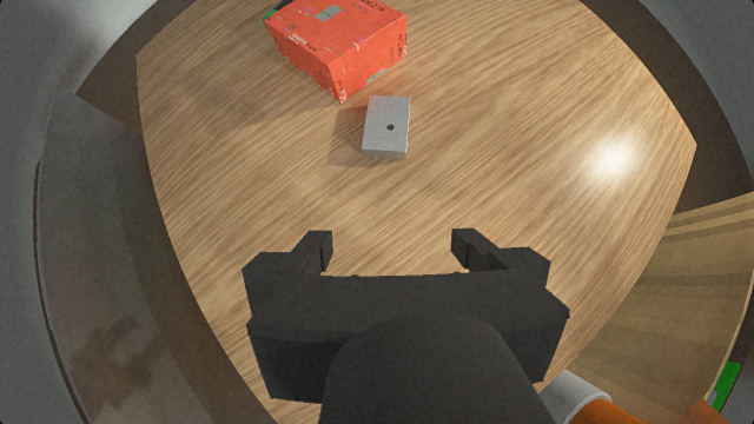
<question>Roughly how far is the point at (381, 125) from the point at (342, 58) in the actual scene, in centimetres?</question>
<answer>approx. 8.2 cm</answer>
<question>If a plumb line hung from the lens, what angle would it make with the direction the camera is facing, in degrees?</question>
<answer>approx. 11 deg</answer>
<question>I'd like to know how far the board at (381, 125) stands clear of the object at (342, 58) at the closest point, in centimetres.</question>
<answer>approx. 2.6 cm</answer>
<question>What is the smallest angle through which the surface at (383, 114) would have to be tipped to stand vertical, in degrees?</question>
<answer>approx. 90 deg</answer>
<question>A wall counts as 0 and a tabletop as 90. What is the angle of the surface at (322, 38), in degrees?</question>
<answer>approx. 90 deg</answer>
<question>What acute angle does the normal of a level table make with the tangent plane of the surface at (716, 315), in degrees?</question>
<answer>approx. 0 deg</answer>
